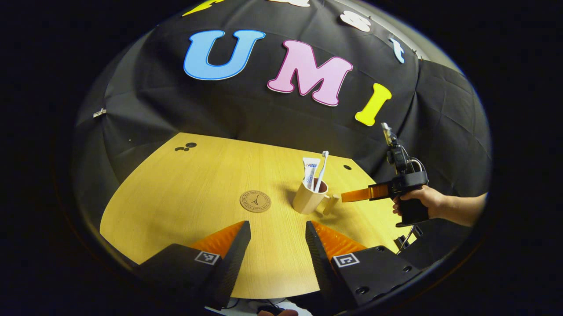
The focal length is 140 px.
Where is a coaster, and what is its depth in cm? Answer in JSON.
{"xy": [254, 201], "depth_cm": 38.0}
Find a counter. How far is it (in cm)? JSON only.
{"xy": [184, 184], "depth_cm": 35.0}
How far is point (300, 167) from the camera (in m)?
0.627
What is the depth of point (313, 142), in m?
0.770
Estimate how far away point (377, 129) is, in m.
0.716
